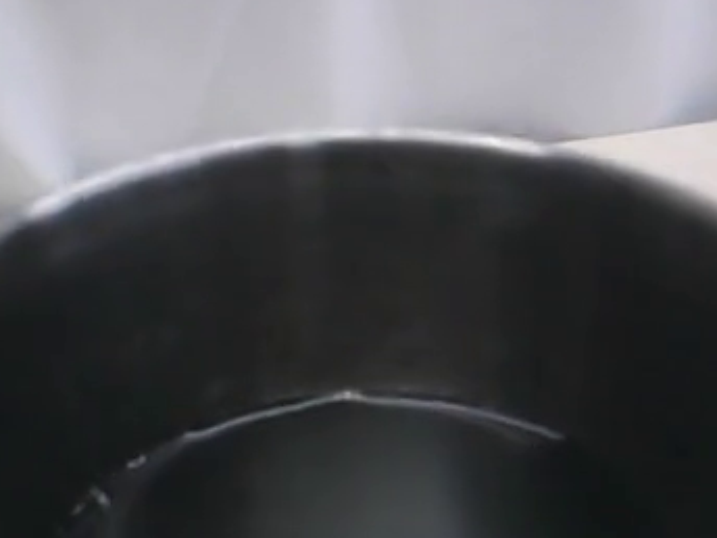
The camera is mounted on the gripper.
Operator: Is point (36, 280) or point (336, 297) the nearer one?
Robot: Point (36, 280).
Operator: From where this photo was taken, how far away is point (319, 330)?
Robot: 143 mm.
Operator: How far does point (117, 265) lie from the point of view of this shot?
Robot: 124 mm.
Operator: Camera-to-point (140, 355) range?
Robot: 131 mm.
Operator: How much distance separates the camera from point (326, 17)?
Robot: 438 mm.
